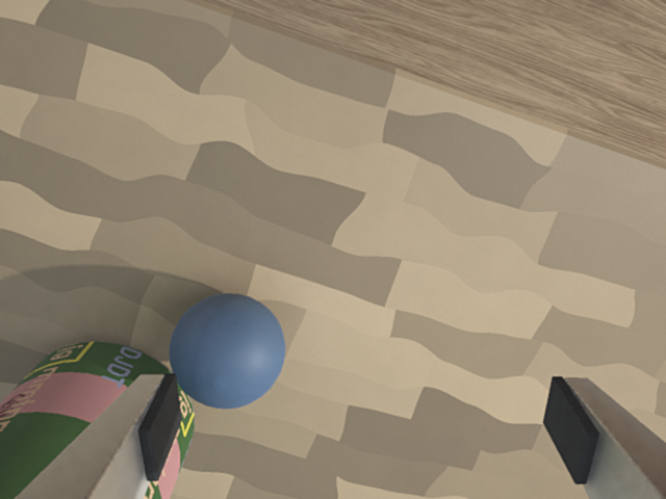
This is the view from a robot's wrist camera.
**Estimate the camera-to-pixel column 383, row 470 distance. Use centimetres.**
24.4 centimetres

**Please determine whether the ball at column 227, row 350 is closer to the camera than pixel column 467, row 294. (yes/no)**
yes

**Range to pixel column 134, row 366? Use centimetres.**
20.8 centimetres

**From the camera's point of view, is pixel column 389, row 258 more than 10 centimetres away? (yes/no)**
yes

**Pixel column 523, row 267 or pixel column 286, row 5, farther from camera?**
pixel column 286, row 5

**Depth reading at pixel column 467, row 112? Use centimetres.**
18.6 centimetres

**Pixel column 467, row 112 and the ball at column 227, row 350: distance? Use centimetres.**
11.8 centimetres

